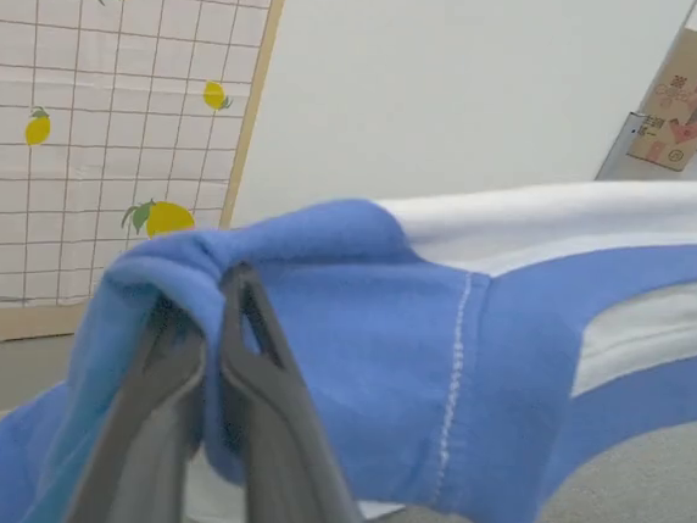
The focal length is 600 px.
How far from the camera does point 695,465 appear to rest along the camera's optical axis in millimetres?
522

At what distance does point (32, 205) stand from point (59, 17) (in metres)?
0.251

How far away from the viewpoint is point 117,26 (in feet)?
2.161

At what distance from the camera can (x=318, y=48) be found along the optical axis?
1.015 metres

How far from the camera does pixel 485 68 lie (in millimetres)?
1273

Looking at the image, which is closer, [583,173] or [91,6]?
[91,6]

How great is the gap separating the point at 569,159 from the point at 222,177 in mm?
1055

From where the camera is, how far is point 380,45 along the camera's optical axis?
3.608 feet

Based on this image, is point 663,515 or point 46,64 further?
point 46,64

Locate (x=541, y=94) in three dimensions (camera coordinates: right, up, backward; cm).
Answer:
(40.7, 36.6, -141.8)

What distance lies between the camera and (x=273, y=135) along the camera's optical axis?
1090 millimetres

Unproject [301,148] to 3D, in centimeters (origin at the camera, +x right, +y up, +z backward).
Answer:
(-8.9, 21.8, -114.5)

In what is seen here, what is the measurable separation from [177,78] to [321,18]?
342 mm

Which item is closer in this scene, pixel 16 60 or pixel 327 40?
pixel 16 60

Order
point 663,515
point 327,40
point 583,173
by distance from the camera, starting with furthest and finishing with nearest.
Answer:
point 583,173
point 327,40
point 663,515

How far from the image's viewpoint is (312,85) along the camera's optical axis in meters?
1.056

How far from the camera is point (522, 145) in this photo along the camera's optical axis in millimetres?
1491

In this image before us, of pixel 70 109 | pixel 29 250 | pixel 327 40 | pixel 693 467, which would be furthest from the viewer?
pixel 327 40

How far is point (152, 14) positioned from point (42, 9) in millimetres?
133

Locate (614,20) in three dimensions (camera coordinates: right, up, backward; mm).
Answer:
(543, 507, -1384)

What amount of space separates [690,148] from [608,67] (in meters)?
1.534

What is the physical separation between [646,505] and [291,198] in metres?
0.823

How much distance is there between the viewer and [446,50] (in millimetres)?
1191
